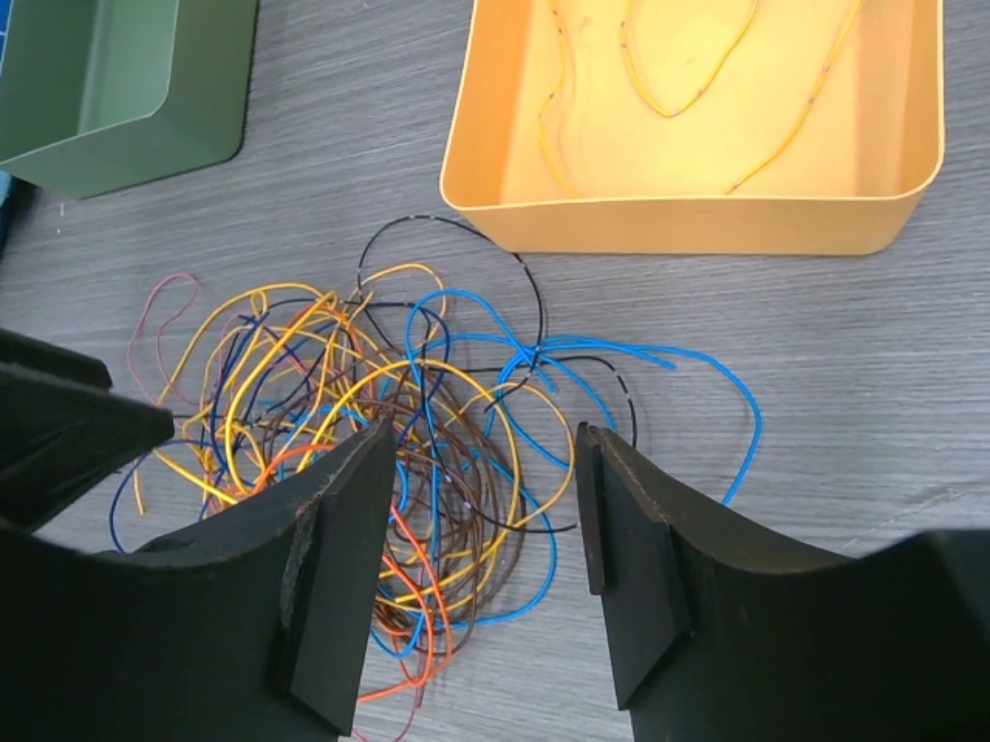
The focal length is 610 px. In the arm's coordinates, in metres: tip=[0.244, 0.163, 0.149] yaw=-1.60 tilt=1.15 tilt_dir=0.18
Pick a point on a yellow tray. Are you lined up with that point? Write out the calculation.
Yellow tray: pixel (681, 224)
Where the gripper would land if lowered straight down: (618, 475)
Error right in the picture ≈ 0.039 m
Error up in the picture ≈ 0.095 m
Picture right, in the arm's axes = (cos(yaw), sin(yaw)) = (cos(-1.60), sin(-1.60)) = (-0.029, -1.000)
Picture up, in the arm's axes = (-sin(yaw), cos(yaw)) = (1.000, -0.029)
Move = error right × picture right + error up × picture up = 0.039 × (-0.029, -1.000) + 0.095 × (1.000, -0.029) = (0.094, -0.042) m
New position = tip + move = (0.244, 0.163) + (0.094, -0.042) = (0.338, 0.121) m
Length of the move = √(0.094² + (-0.042)²) = 0.103 m
Lined up (within 0.02 m)? 0.103 ≥ 0.02, so no
